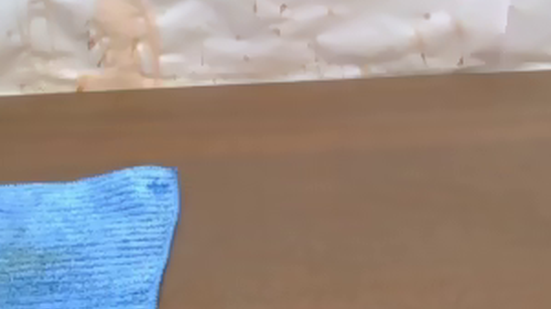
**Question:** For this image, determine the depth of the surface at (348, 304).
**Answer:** 0.351 m.

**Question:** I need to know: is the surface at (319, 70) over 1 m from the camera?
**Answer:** No.

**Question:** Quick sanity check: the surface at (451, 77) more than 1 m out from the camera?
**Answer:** No.

